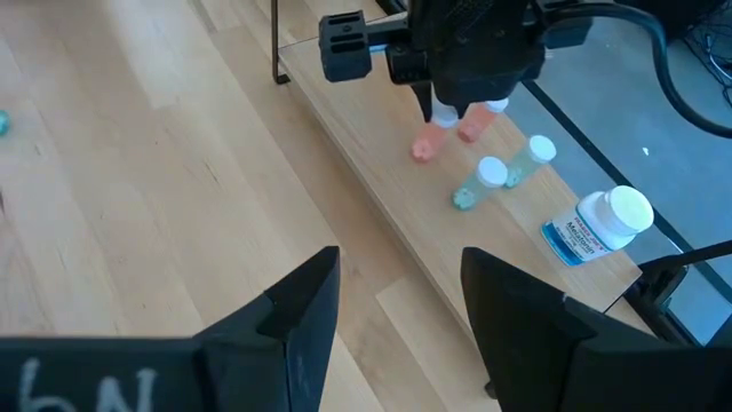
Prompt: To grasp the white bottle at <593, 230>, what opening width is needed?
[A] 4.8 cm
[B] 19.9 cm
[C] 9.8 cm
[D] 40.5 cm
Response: A

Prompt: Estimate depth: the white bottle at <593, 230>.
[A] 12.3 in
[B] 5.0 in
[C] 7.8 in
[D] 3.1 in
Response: A

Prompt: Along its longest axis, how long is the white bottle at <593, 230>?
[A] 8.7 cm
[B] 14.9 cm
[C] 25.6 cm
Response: A

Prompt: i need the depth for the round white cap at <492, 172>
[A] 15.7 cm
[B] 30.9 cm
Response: B

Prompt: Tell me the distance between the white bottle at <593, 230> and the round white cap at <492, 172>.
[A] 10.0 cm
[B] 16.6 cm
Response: A

